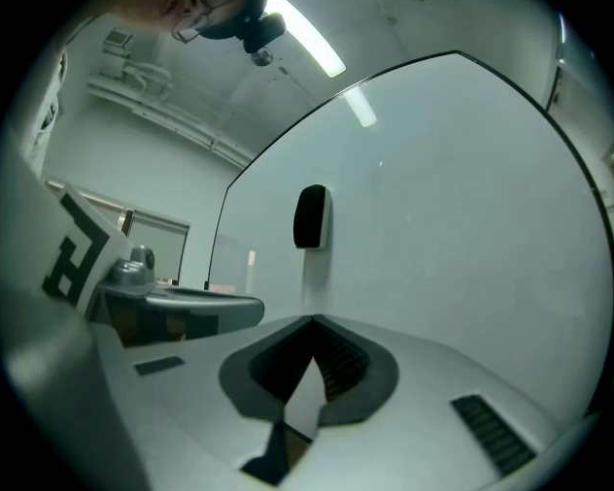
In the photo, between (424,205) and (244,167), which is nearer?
(424,205)

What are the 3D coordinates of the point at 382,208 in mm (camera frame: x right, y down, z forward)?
(105, -52, 188)

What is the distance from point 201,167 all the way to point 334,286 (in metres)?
2.375

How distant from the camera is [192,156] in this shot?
60.56 inches

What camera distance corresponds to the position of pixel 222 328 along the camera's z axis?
87 millimetres

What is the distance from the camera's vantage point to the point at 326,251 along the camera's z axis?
0.233 metres

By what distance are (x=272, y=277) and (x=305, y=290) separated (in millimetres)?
97

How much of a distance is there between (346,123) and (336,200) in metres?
0.209

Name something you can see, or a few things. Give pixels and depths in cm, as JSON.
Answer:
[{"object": "eraser", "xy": [311, 217], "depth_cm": 22.6}]

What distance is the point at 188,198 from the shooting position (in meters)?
1.538

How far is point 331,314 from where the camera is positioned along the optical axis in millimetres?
202

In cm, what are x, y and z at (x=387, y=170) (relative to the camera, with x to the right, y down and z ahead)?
(12.2, -11.5, 19.2)

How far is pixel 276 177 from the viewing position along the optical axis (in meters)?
0.408

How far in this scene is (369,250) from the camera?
0.617 feet

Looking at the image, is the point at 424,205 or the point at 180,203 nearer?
the point at 424,205

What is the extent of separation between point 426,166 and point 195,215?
7.104 feet

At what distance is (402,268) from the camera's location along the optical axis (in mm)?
156

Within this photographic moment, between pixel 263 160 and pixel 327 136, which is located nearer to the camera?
pixel 327 136
